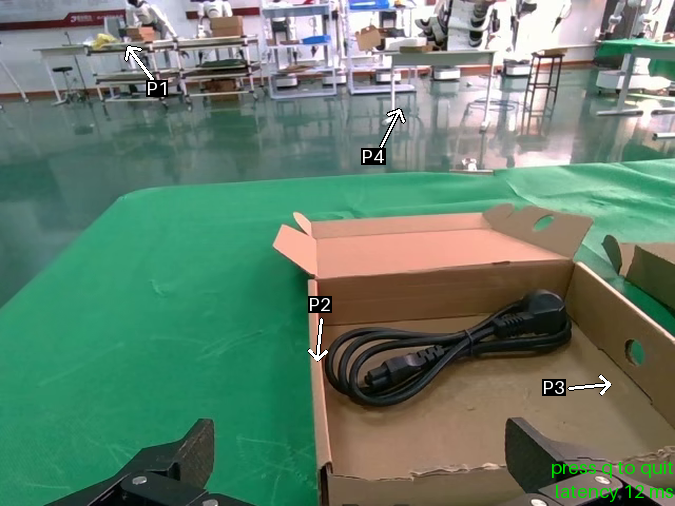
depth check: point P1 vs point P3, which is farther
Point P1 is the farther one.
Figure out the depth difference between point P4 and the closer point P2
About 3.82m further away.
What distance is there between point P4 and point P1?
Best guess: 2.89m.
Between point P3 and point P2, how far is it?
About 0.23m apart.
